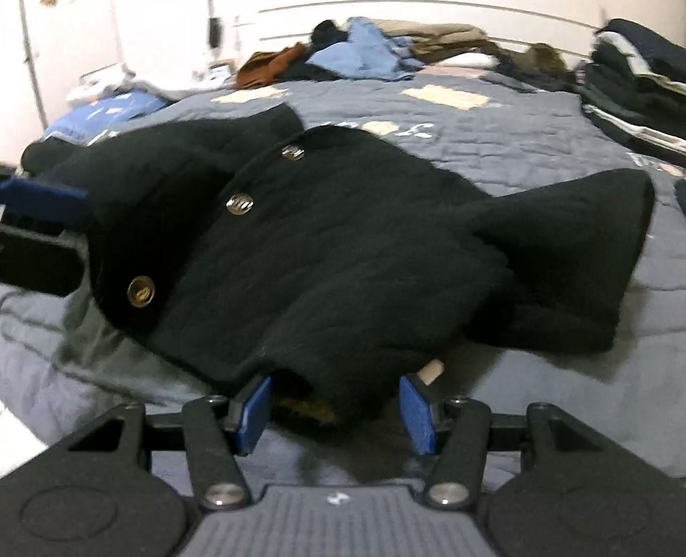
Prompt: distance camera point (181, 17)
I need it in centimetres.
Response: Maybe 175.6cm.

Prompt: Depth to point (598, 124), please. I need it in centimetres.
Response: About 68.4cm from the camera.

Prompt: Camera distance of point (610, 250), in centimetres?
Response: It's roughly 17.0cm from the lens.

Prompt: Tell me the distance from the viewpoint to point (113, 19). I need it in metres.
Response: 1.769m.

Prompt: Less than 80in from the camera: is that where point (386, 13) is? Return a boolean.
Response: True

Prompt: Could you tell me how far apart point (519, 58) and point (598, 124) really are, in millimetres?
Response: 770mm or so.

